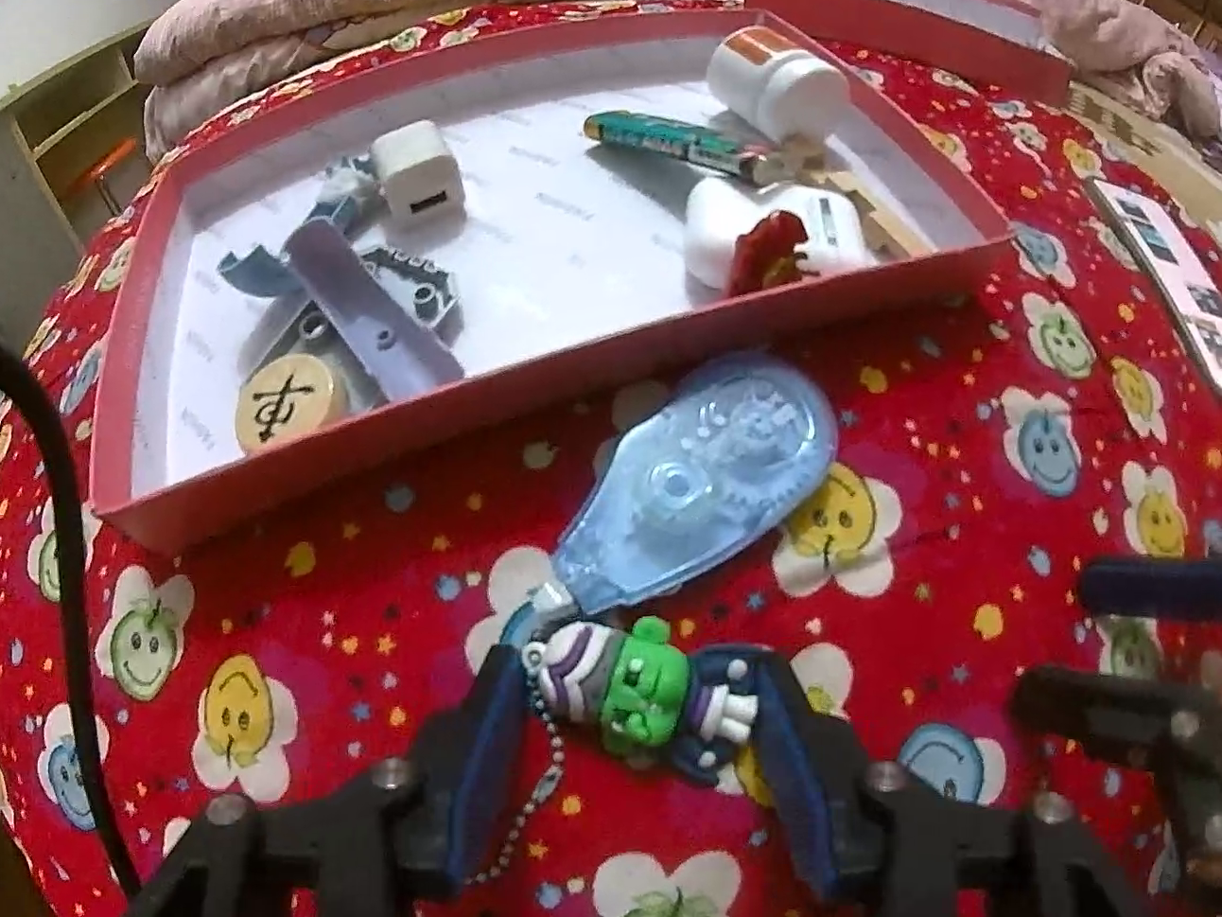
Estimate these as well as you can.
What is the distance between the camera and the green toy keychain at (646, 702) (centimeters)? 10.7
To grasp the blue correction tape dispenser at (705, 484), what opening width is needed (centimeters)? 3.7
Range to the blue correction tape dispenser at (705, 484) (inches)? 5.1
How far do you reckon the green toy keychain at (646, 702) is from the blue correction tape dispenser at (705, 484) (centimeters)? 5.0
